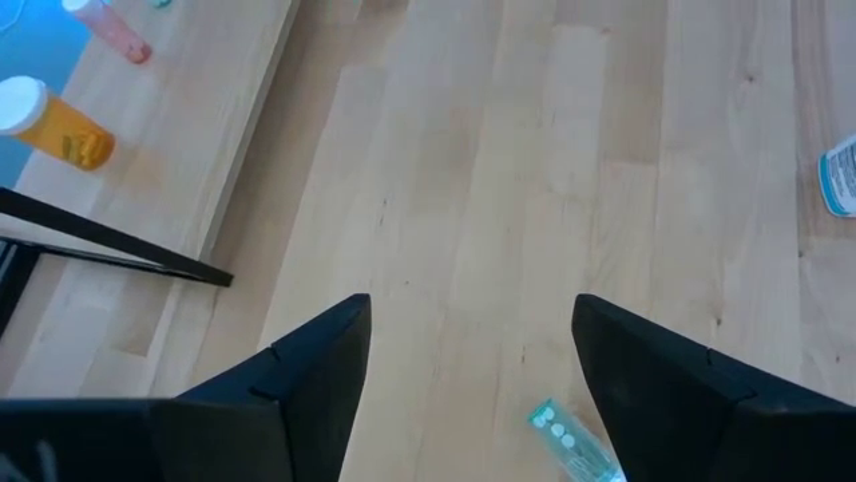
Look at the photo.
- Q: fingertip offset to the pale green bottle @ (575, 442) in gripper frame?
Options: 8 centimetres to the right, 16 centimetres down, 12 centimetres forward | 8 centimetres to the right, 16 centimetres up, 12 centimetres forward | 8 centimetres to the left, 16 centimetres up, 12 centimetres forward | 8 centimetres to the left, 16 centimetres down, 12 centimetres forward
- 8 centimetres to the right, 16 centimetres down, 12 centimetres forward
